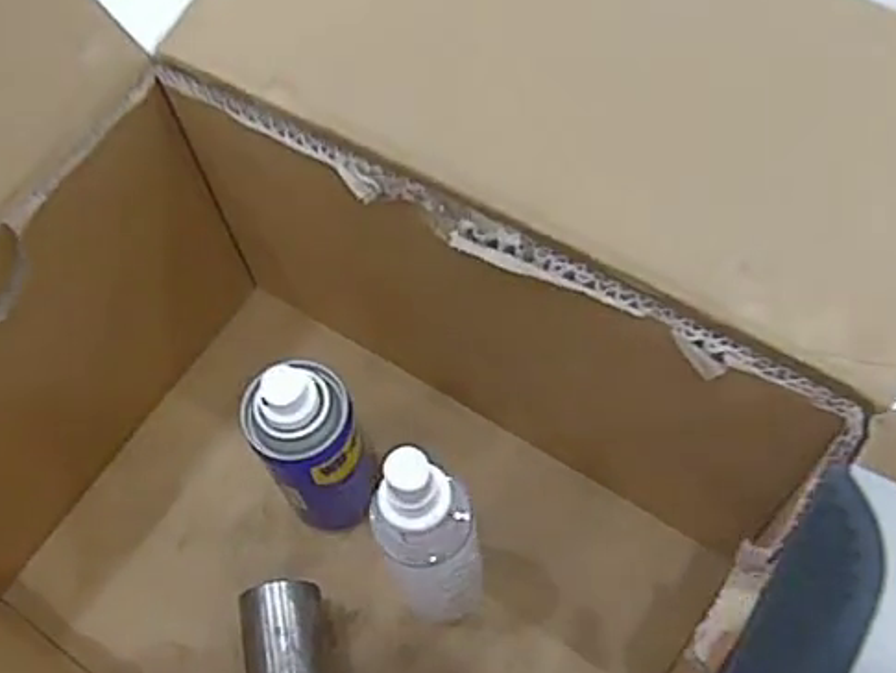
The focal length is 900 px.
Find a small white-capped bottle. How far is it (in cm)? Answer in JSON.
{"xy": [423, 548], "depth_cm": 31.6}
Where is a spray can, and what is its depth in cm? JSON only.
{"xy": [311, 457], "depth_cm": 35.5}
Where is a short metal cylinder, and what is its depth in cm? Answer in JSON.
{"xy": [290, 648], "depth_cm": 38.1}
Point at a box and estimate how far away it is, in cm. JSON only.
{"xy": [80, 337], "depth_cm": 40.2}
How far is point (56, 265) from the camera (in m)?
0.369
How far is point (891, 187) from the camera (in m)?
0.270
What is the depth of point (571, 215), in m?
0.294
